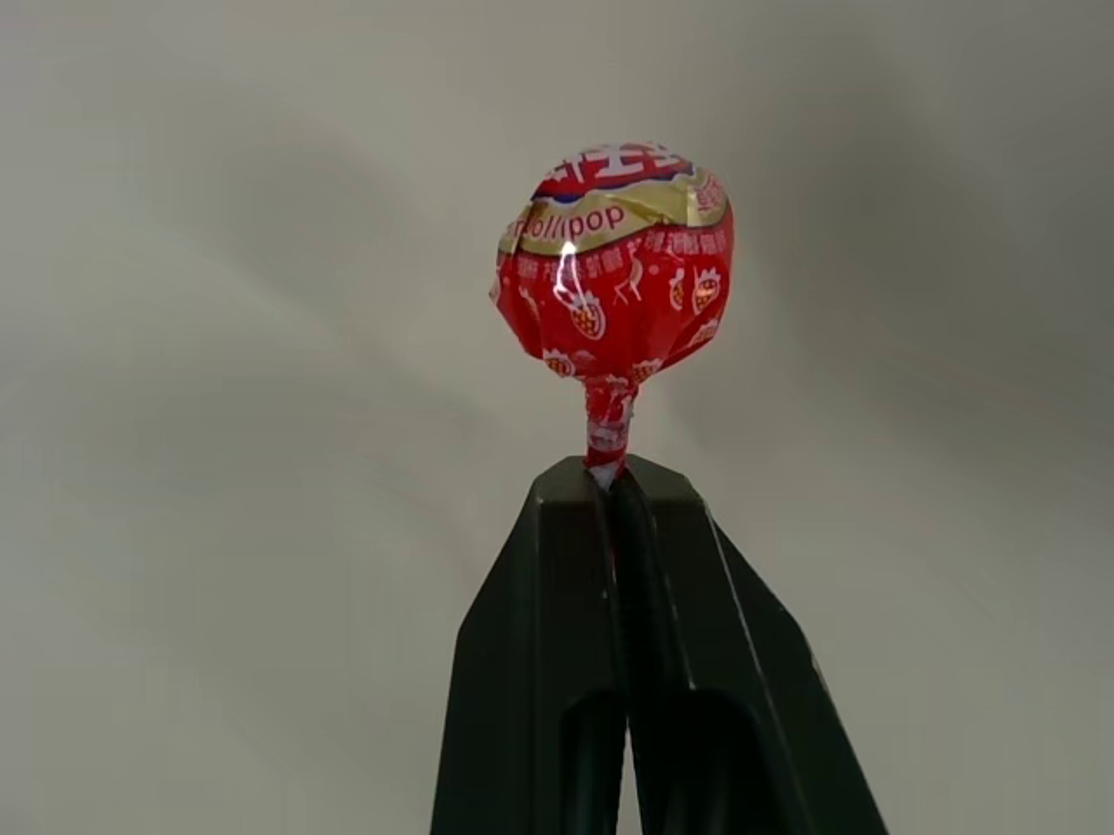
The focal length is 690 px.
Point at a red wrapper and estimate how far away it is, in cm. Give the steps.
Pixel: (615, 261)
Edges: (510, 223), (691, 352)
Size in the image = √((691 - 510)² + (352 - 223)²) = 222 px
Actual size ≈ 2.8 cm
Depth = focal length · actual size / size in the image = 690 · 2.8 / 222 = 8.7 cm
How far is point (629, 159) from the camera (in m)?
0.08
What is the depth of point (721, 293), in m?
0.08
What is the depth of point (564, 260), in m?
0.08
